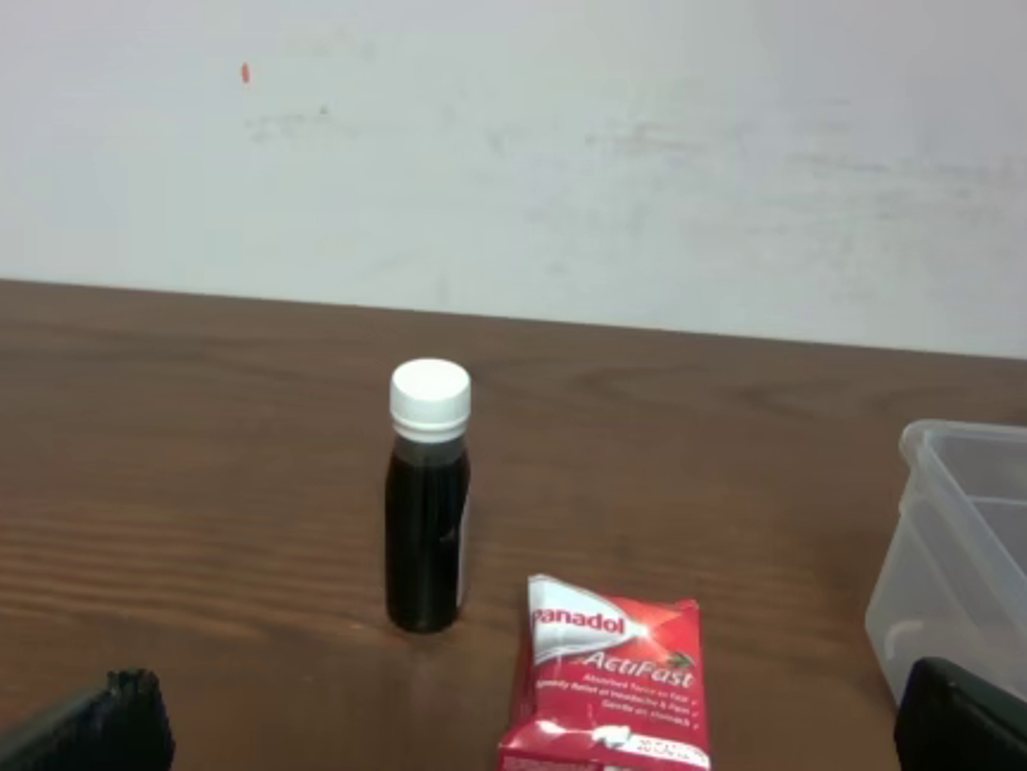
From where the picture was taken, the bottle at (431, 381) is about 28.1 centimetres away.
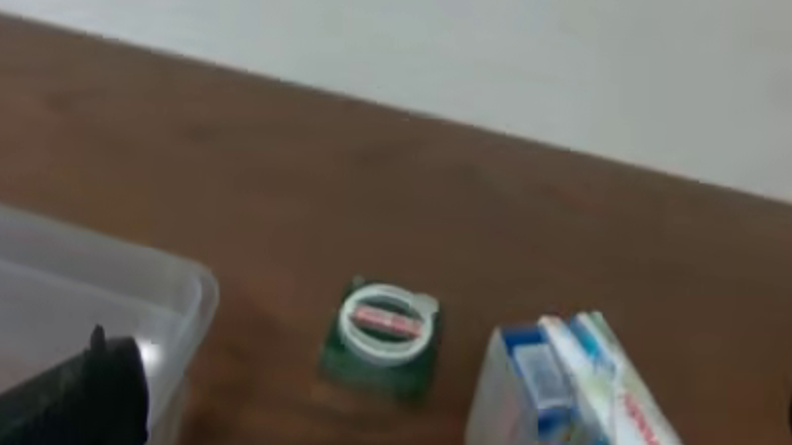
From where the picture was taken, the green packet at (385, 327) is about 38.8 centimetres away.
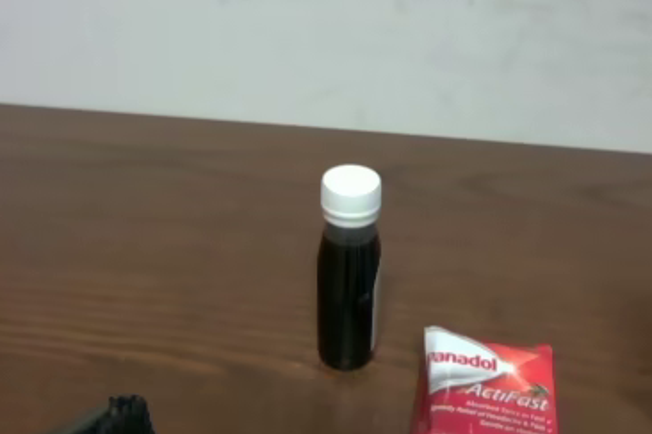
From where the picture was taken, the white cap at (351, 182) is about 28.1 centimetres away.
